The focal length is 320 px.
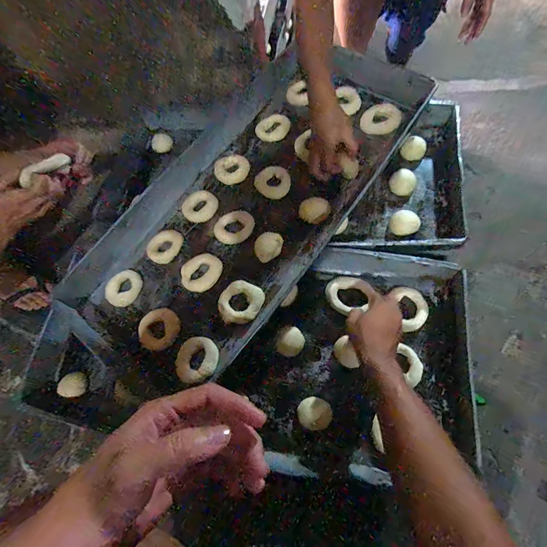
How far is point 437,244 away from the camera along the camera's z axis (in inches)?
24.04

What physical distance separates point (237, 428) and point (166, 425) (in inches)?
1.99

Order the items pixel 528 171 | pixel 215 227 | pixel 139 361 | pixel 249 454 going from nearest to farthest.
pixel 249 454
pixel 139 361
pixel 215 227
pixel 528 171

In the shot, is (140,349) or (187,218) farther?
(187,218)

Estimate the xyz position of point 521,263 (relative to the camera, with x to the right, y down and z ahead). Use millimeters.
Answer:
(550, -22, 712)

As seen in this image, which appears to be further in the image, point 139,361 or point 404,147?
point 404,147

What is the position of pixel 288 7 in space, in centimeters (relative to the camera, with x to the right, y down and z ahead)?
(3.2, -56.0, 67.7)

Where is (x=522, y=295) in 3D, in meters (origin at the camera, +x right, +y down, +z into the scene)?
(0.526, 0.047, 0.679)

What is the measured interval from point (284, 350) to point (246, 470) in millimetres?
374

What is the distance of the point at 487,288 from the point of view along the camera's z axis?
2.330 feet

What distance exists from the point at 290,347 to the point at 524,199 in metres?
0.668

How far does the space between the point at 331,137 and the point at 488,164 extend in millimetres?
440

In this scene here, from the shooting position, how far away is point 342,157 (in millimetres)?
664

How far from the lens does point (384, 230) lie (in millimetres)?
705

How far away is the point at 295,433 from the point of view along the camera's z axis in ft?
1.763

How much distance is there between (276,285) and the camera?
0.622 m

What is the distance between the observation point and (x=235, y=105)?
0.746 metres

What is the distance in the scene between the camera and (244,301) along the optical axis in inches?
24.23

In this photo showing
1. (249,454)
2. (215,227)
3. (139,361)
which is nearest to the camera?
(249,454)

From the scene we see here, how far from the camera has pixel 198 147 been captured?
2.399 ft

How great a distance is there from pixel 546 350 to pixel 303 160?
0.602m

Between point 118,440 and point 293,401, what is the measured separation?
1.297 feet

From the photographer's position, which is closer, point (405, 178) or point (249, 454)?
point (249, 454)
